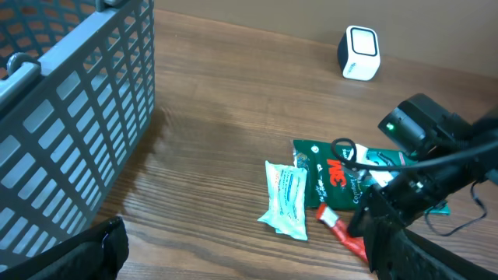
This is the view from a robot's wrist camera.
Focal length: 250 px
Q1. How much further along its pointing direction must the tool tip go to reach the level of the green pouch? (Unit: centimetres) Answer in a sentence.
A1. The green pouch is 29.9 centimeters ahead.

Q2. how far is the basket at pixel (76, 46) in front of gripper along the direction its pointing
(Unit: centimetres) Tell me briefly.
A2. 15.0 centimeters along the approach axis.

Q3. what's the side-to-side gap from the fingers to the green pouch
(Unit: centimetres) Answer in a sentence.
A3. My estimate is 15.3 centimeters to the right.

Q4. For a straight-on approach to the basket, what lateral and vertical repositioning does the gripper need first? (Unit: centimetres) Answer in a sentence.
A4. It needs 14.4 centimeters to the left and 5.1 centimeters up.

